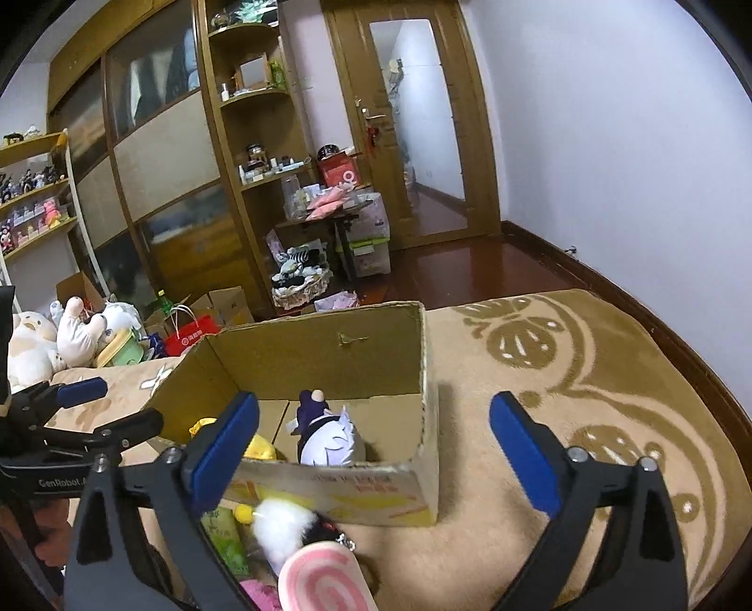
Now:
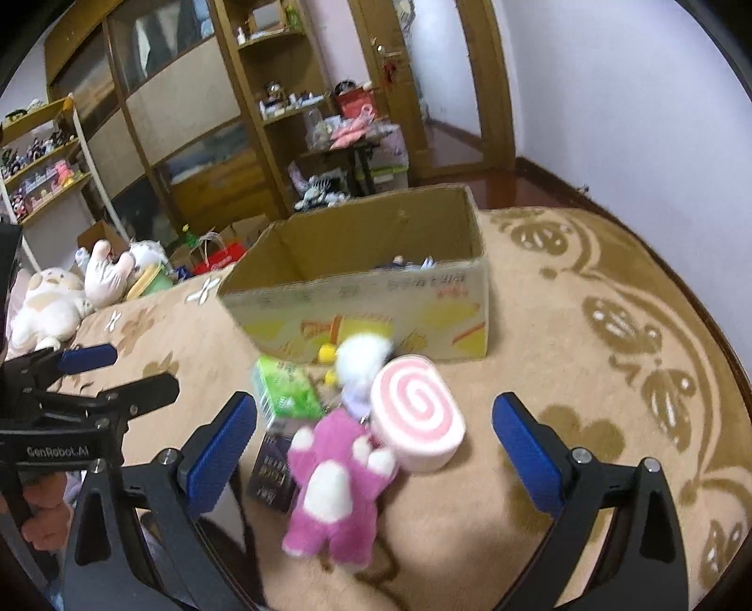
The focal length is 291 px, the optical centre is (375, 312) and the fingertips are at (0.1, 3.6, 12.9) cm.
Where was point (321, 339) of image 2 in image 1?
[240, 492]
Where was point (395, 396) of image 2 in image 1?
[302, 591]
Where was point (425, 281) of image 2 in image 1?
[342, 478]
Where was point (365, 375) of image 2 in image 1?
[281, 548]
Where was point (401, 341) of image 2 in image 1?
[326, 511]
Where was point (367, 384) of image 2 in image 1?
[284, 556]
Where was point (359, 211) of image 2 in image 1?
[299, 330]
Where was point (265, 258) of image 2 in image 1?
[195, 378]
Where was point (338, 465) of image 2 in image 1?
out of view
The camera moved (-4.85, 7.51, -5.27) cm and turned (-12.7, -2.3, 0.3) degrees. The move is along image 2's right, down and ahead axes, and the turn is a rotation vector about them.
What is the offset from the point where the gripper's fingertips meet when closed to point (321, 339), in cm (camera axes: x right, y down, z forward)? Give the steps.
Match in image 1: (240, 492)
Lens distortion: too large to triangulate
Depth: about 26.6 cm
Right of the camera = (x - centre x) * depth / focal length = (321 - 375) * 26.6 / 291 = -4.9 cm
Down from the camera = (y - centre y) * depth / focal length = (339 - 312) * 26.6 / 291 = 2.5 cm
Offset = (right, down, depth) - fingertips = (-4.9, 2.5, 26.6) - (0.1, 3.6, 12.9) = (-5.0, -1.1, 13.7) cm
Would closing now pinch that exact spot? no
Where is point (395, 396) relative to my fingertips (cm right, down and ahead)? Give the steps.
Match in image 1: (302, 591)
Lens distortion: too large to triangulate
Depth: about 18.8 cm
Right of the camera: about 1.4 cm
Down from the camera: about 5.6 cm
Offset = (right, down, depth) - fingertips = (1.4, 5.6, 18.8) - (0.1, 3.6, 12.9) = (1.3, 2.0, 5.9) cm
Would closing now pinch that exact spot? no
